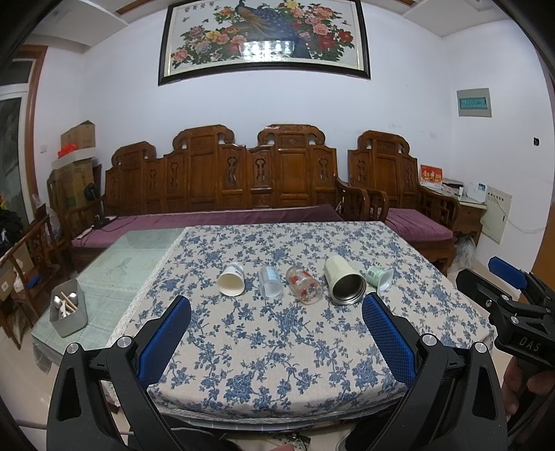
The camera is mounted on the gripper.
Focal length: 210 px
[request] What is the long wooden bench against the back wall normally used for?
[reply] Sitting on
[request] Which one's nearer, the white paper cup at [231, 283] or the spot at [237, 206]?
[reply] the white paper cup at [231, 283]
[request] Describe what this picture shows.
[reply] A robot gripper with blue pads faces a table with a blue and white floral cloth and several cups lying on it, in a room with carved wooden seating and a large framed flower picture on the wall.
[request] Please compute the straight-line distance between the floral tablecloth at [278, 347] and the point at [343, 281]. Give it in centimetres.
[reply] ~22.4 centimeters
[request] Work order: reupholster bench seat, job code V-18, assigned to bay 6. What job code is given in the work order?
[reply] The job code is V-18.
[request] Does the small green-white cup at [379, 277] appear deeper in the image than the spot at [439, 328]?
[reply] yes
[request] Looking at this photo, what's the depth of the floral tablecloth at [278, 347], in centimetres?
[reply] ~38.9 centimeters
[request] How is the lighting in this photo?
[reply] The room is brightly and fairly evenly lit.
